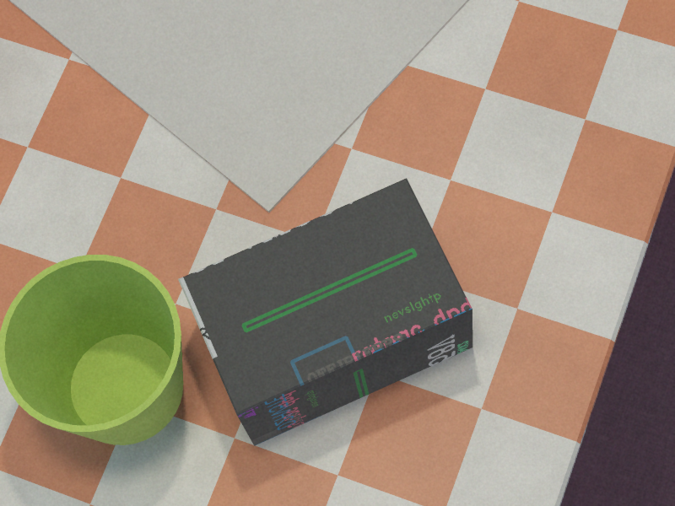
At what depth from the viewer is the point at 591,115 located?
852 mm

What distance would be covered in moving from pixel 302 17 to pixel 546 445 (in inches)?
10.48

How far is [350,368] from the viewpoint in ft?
2.491

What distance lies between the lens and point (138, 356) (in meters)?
0.823

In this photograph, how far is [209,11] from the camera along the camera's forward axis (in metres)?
0.889

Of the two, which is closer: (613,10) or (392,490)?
(392,490)

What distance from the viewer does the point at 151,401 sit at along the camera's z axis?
28.98 inches

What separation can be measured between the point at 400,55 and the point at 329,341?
7.45 inches

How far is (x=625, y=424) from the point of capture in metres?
1.415

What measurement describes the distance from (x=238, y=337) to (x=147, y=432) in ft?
0.241

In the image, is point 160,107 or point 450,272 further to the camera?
point 160,107

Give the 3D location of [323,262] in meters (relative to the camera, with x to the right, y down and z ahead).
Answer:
(-0.007, 0.005, 0.769)

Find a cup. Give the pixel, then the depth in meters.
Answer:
(94, 350), 0.826 meters

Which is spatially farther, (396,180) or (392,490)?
(396,180)

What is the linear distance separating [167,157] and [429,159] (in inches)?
5.43

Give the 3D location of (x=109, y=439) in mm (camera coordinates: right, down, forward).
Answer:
(-108, 89, 778)

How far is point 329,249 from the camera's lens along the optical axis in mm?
771

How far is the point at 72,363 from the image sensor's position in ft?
2.691
